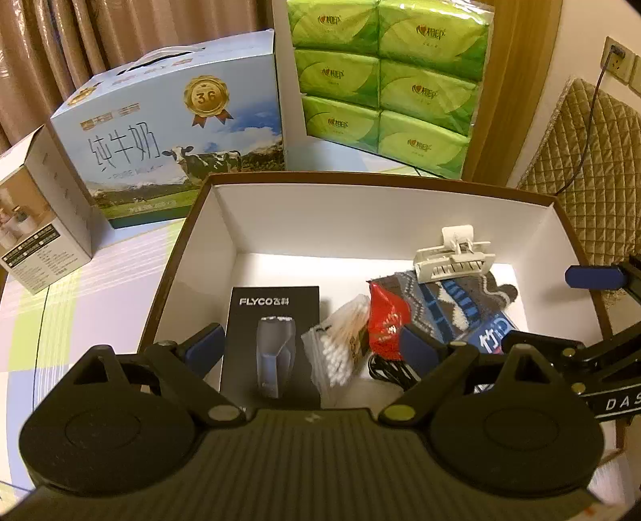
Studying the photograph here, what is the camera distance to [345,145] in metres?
0.459

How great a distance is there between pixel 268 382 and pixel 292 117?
0.426 m

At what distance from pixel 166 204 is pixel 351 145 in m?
0.292

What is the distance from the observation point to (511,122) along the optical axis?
597mm

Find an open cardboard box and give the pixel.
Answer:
[224,224]

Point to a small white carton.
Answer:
(35, 228)

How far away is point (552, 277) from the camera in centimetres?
23.5

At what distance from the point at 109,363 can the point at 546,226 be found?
349 mm

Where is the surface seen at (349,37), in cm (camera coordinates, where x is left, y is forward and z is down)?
(-3.8, 30.3, -28.1)

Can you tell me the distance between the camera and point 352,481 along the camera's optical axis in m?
0.042

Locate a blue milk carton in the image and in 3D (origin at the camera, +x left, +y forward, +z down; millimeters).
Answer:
(176,132), at (153, 273, -137)

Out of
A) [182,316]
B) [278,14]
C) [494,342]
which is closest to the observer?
[182,316]

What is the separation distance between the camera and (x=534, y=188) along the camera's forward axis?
0.623m

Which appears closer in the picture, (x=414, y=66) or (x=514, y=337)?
(x=514, y=337)

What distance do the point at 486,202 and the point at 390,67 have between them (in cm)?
21.2

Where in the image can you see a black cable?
(387, 367)

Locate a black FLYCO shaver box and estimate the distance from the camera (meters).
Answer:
[274, 341], 0.231 meters

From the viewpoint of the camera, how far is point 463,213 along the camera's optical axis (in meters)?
0.260

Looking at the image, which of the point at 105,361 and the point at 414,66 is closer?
the point at 105,361

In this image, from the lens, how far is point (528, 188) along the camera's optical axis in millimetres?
640

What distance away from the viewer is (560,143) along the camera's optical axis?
1.656 feet

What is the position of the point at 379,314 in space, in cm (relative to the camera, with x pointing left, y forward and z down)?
(-4.9, 24.0, 4.4)
